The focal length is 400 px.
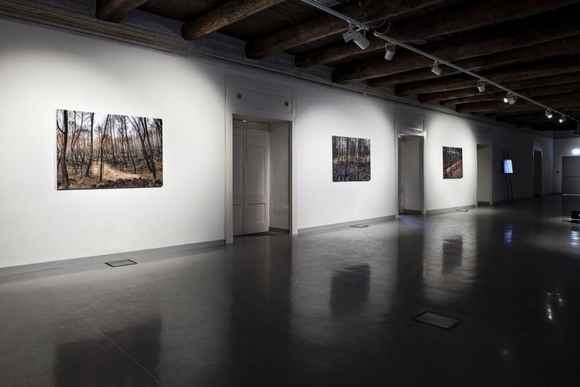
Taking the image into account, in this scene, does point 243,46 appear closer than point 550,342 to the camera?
No

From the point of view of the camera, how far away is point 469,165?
48.6 feet

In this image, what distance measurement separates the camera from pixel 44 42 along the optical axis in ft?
17.7

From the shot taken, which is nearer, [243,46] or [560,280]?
[560,280]

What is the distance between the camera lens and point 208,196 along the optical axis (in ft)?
23.7

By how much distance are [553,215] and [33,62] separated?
13.5m

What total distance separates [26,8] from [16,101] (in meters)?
1.21

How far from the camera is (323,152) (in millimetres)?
9297

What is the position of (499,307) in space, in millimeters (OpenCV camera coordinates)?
(2074, 1125, 3914)

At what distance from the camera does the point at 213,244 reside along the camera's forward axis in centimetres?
732

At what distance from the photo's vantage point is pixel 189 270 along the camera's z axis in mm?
5488

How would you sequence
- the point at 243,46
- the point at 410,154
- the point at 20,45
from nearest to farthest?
the point at 20,45 → the point at 243,46 → the point at 410,154

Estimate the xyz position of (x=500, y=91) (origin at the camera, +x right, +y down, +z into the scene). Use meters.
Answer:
(5.81, -2.83, 10.93)

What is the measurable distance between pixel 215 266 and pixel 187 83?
3.26 metres

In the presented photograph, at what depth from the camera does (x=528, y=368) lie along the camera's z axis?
8.77 feet

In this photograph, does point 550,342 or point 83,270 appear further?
point 83,270

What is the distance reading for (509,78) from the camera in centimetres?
923

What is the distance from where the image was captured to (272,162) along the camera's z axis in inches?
354

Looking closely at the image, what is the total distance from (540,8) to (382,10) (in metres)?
2.10

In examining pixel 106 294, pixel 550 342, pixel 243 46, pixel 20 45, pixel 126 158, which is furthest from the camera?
pixel 243 46

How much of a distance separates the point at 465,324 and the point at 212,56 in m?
5.97

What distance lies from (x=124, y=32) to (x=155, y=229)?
3.09 metres

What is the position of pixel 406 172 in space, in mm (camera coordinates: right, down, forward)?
(3794, -675, 12859)
